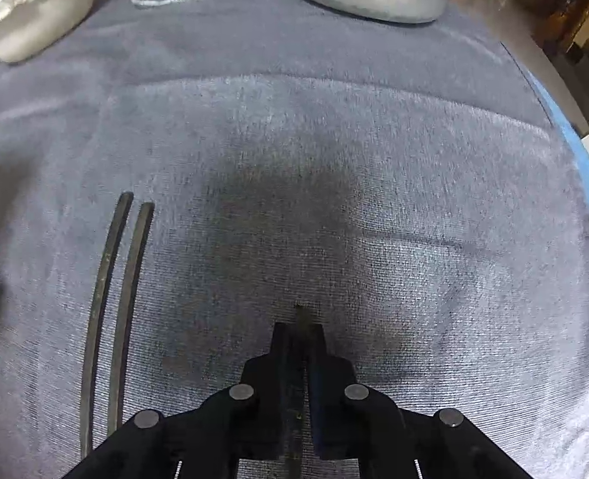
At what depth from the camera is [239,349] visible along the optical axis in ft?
0.350

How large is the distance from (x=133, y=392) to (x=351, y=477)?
3.57 inches

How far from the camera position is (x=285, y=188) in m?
0.132

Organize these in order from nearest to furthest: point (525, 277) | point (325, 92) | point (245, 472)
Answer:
point (245, 472), point (525, 277), point (325, 92)

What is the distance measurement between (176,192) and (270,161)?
0.045m

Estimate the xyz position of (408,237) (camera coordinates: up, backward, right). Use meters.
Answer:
(0.001, -0.126, 0.049)

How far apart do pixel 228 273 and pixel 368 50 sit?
0.176 meters

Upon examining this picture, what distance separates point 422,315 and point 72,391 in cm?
15.4

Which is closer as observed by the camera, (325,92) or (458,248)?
(458,248)

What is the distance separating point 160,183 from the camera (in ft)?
0.427

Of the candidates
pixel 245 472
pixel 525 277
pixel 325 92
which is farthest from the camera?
pixel 325 92

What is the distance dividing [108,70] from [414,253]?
22.9cm

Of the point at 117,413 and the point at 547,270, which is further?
the point at 547,270

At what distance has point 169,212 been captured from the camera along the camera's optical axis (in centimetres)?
12.6

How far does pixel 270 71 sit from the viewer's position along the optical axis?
0.163 m

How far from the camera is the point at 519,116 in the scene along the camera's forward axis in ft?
0.561

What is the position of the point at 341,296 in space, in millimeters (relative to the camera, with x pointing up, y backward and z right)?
(-22, -116, 18)

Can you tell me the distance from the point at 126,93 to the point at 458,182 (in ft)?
0.656

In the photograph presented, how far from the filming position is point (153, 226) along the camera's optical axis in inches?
4.84

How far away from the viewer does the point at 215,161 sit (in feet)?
0.446

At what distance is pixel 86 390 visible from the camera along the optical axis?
9.5 cm

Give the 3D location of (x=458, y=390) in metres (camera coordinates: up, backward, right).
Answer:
(-0.061, -0.102, 0.068)

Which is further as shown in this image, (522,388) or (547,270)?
(547,270)
